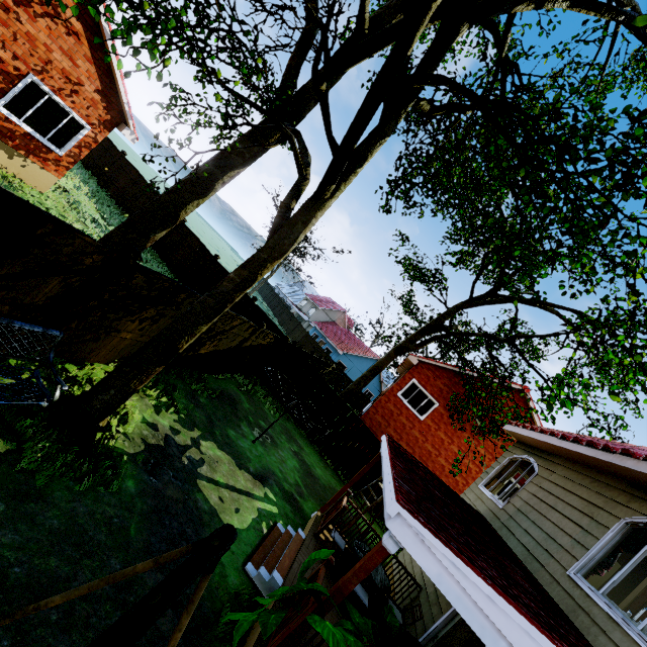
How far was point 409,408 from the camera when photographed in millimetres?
19078

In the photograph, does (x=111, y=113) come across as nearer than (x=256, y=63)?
No

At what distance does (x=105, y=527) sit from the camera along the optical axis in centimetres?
430

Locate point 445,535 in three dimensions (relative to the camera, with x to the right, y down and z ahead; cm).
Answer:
(149, 259, 395)

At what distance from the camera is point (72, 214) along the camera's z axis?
1150 cm

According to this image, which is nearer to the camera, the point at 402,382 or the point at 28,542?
the point at 28,542

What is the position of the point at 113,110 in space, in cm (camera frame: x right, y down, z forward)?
(-720, -731, 1111)

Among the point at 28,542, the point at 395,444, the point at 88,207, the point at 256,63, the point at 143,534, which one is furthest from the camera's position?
the point at 88,207

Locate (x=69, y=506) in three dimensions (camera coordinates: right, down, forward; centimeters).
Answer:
(-324, 234, 412)

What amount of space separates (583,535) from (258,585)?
19.1 feet

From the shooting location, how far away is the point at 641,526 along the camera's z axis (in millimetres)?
5137

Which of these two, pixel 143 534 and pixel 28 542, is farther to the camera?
pixel 143 534

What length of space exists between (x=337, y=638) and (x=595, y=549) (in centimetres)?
499

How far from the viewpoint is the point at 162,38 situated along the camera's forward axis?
399cm

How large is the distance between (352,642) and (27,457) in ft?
15.3

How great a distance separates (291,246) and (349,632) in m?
5.34

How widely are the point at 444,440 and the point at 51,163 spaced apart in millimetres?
21491

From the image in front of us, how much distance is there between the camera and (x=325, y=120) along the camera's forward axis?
5.11m

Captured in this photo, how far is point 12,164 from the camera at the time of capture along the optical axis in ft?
33.8

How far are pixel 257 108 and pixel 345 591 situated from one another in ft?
23.0

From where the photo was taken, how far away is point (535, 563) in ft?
20.0

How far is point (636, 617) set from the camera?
438cm

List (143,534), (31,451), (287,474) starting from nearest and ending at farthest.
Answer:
(31,451)
(143,534)
(287,474)
